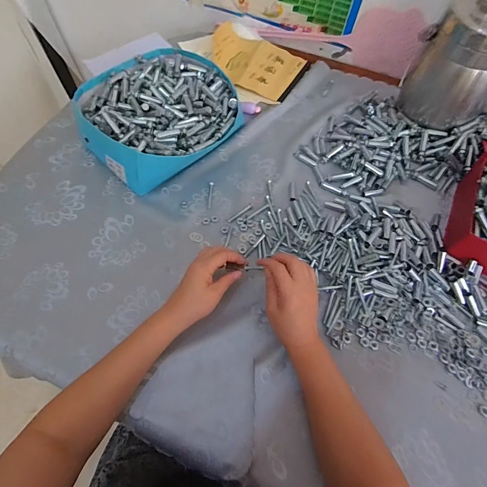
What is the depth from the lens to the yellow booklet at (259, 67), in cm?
77.1
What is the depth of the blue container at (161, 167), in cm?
63.0
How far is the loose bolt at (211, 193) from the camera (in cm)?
59.4
